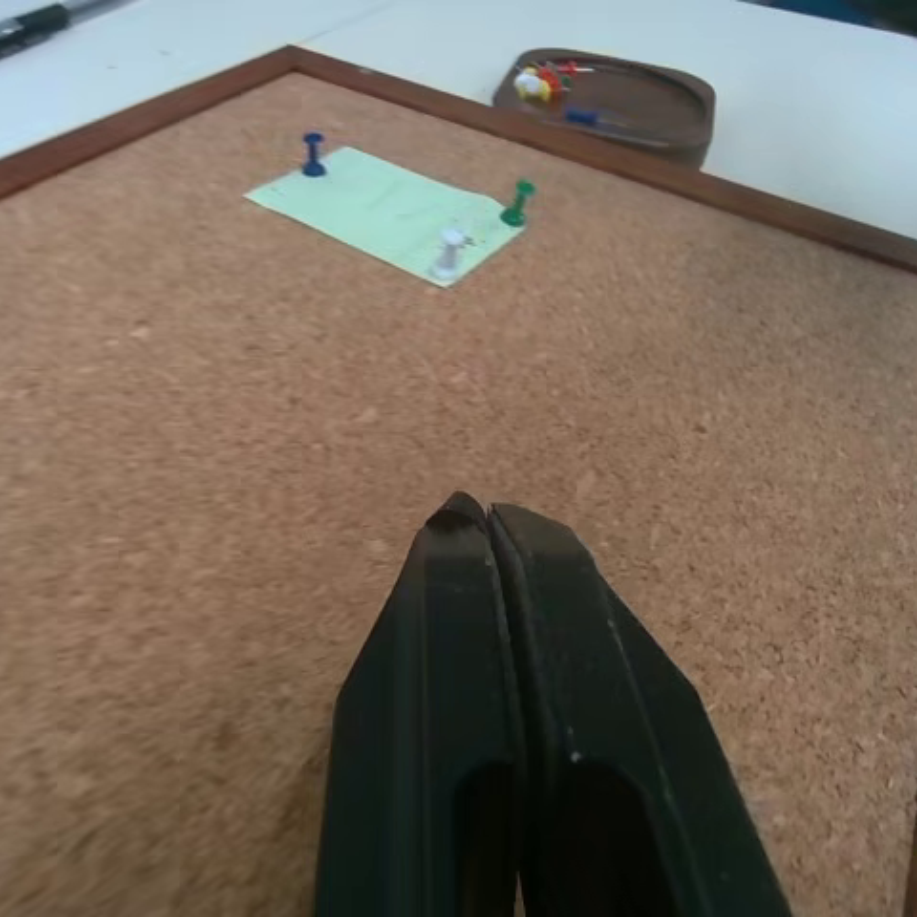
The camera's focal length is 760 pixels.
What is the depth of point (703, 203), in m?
0.247
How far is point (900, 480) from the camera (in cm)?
16.3
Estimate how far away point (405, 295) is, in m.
0.197
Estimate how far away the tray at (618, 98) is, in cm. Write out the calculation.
True span ~ 9.2 cm
Edges: (512, 64), (712, 128)
Apparent span = sqrt((712 - 512)**2 + (128 - 64)**2) = 210 px
Distance = focal length * true span / apparent span = 760 * 9.2 / 210 = 33.3 cm
